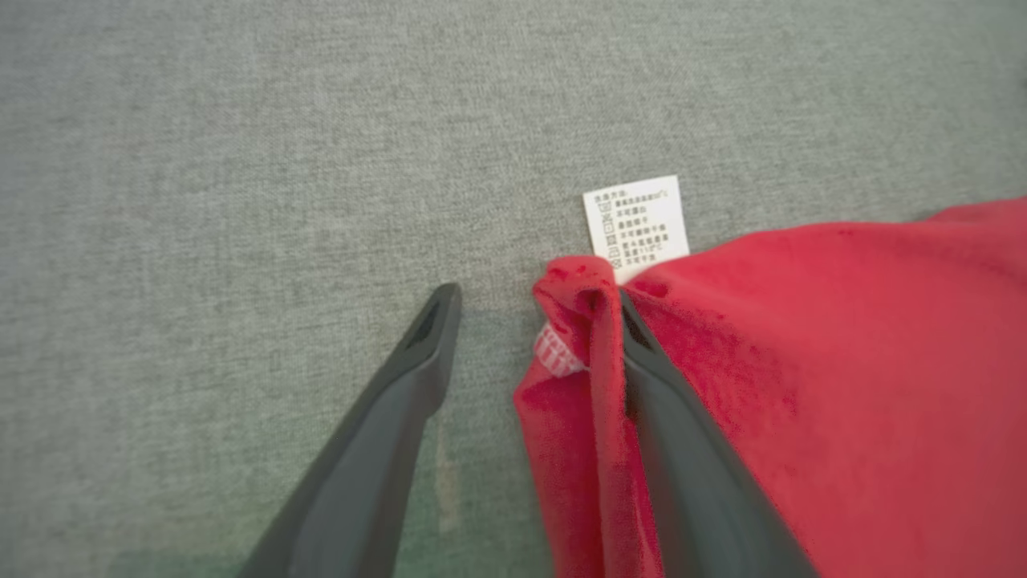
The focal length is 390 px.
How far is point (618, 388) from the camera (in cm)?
7.8
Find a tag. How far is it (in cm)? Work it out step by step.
Position in the image: (637, 221)
Endpoints: (629, 183), (645, 267)
Size in pixels = √((645 - 629)² + (267 - 183)²) = 86 px
Actual size ≈ 2.4 cm
Distance = focal length × actual size / size in pixels = 390 × 2.4 / 86 = 10.9 cm
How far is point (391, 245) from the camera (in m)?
0.097
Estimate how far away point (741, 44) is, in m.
0.129
